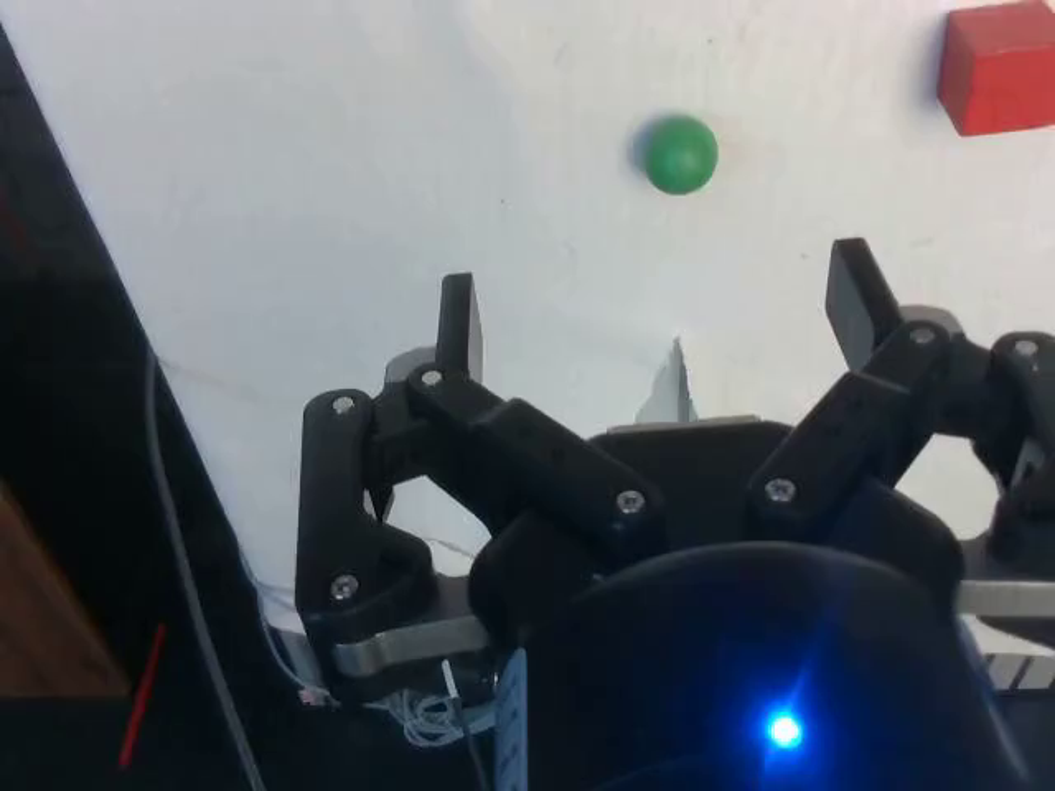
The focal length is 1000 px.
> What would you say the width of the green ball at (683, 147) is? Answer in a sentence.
Measured across, the green ball at (683, 147) comes to 1.6 inches.
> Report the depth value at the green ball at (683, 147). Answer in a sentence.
The green ball at (683, 147) sits 21.7 inches from the camera.
